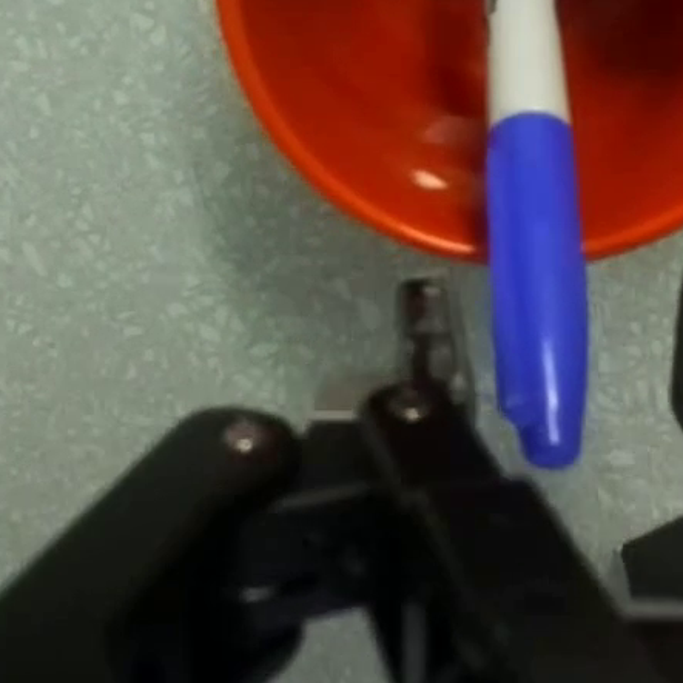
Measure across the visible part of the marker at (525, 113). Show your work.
Actual span ≈ 1.2 cm
Edges: (489, 115), (567, 111)
Span in the image = √((567 - 489)² + (115 - 111)²) = 78 px
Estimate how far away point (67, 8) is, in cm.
25.6
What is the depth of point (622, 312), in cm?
26.7
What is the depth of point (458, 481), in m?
0.106
